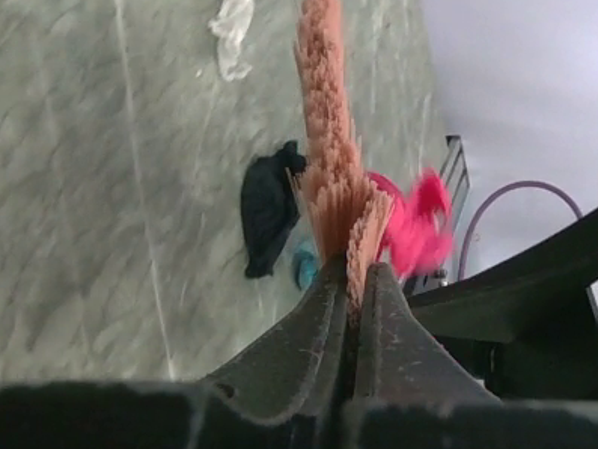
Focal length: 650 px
What's the 3D distance the surface at (86, 258) to the surface at (85, 178)? roughly 29 mm
Please tell me the depth of the surface at (181, 20) as seen from the camera. roughly 299 mm
The surface at (547, 416) is how far from the camera? roughly 32 mm
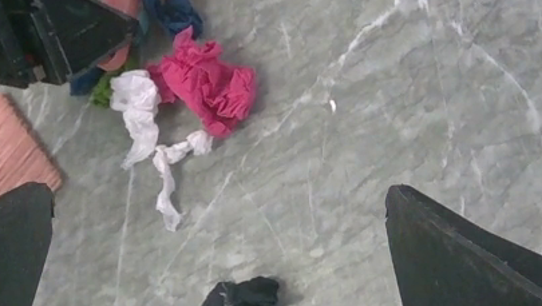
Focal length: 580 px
What's the 3D distance the surface at (470, 251) to the surface at (534, 24)? roughly 294 mm
Please tell me the depth of the surface at (470, 251) as seen from the camera. roughly 98 mm
The surface at (8, 148) is how far from the camera? roughly 479 mm
